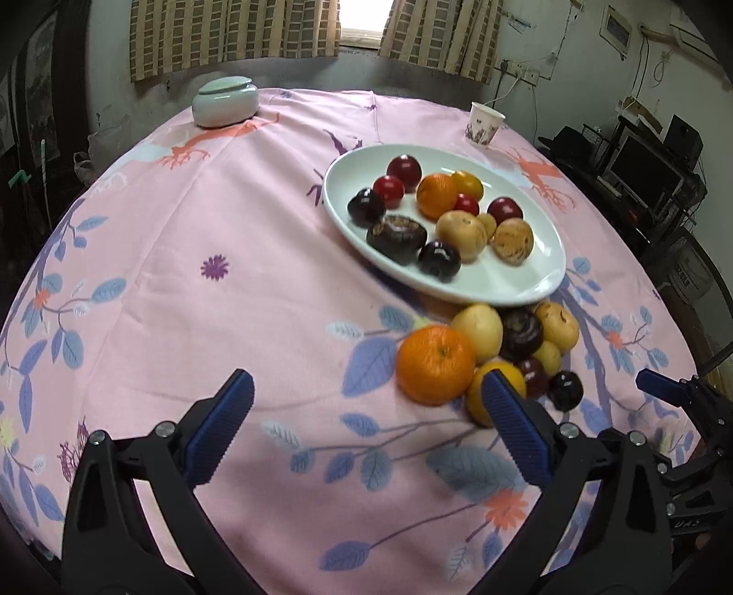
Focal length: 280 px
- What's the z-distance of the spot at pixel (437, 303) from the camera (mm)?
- 214 millimeters.
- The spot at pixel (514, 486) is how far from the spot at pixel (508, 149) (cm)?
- 60.5 centimeters.
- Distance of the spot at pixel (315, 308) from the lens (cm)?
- 19.5 centimeters.
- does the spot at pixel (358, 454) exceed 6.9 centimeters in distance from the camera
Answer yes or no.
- Yes.
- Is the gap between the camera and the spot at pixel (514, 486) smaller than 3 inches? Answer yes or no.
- No.
